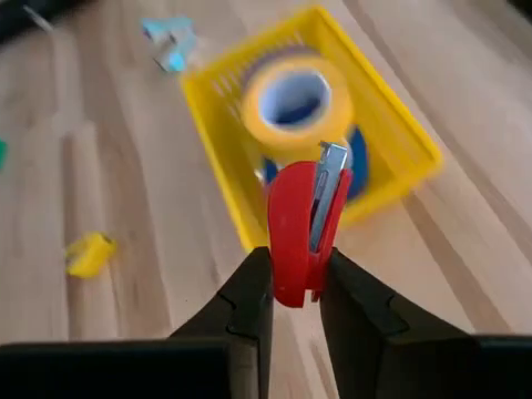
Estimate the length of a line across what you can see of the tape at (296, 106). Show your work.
Real size: about 5.9 cm
Edge pixels: (243, 118), (349, 97)
Apparent size = sqrt((349 - 243)^2 + (118 - 97)^2) = 108 px
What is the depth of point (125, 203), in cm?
30.9
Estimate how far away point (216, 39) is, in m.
0.35
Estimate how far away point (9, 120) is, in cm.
41.6
